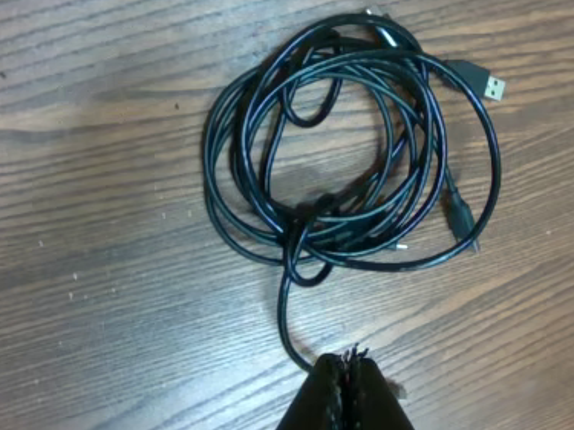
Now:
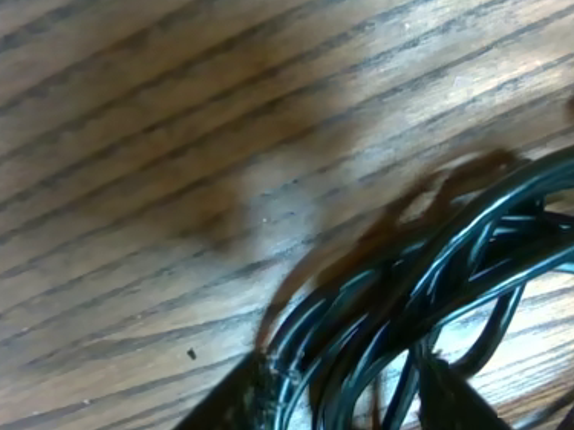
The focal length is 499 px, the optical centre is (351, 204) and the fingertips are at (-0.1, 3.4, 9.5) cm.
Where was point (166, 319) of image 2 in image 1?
[168, 83]
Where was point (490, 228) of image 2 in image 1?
[315, 49]
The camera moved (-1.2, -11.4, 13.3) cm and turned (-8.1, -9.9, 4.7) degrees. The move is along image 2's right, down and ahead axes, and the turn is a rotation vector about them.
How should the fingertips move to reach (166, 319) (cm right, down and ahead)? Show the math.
Same point in image 1: (168, 83)
Lens distortion: small
Without the rotation = (168, 83) rotated by (8.1, 9.9, -4.7) degrees = (243, 25)
Parallax in y = 25 - 319 = -294 px
Pixels from centre = 25 - 204 = -179 px
Depth = (focal length * move down - pixels from centre * move ahead) / parallax = (499 * (-11.4) - (-179) * 13.3) / (-294) = (-5688.6 - (-2380.7)) / (-294) = -3307.9 / (-294) = 11.3 cm
Right of the camera = (x - centre x) * depth / focal length = (166 - 351) * 11.3 / 499 = -4.2 cm
Down from the camera = (y - centre y) * depth / focal length = (319 - 204) * 11.3 / 499 = 2.6 cm
Offset = (right, down, depth) - fingertips = (-4.2, 2.6, 11.3) - (-0.1, 3.4, 9.5) = (-4.1, -0.8, 1.8) cm
Between the fingers? no
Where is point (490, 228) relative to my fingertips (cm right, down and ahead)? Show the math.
Same point in image 1: (315, 49)
Lens distortion: small
Without the rotation = (315, 49) rotated by (8.1, 9.9, -4.7) degrees = (386, -32)
Parallax in y = -32 - 228 = -260 px
Pixels from centre = -32 - 204 = -236 px
Depth = (focal length * move down - pixels from centre * move ahead) / parallax = (499 * (-11.4) - (-236) * 13.3) / (-260) = (-5688.6 - (-3138.8)) / (-260) = -2549.8 / (-260) = 9.8 cm
Right of the camera = (x - centre x) * depth / focal length = (490 - 351) * 9.8 / 499 = 2.7 cm
Down from the camera = (y - centre y) * depth / focal length = (228 - 204) * 9.8 / 499 = 0.5 cm
Offset = (right, down, depth) - fingertips = (2.7, 0.5, 9.8) - (-0.1, 3.4, 9.5) = (2.8, -2.9, 0.3) cm
Between the fingers? no
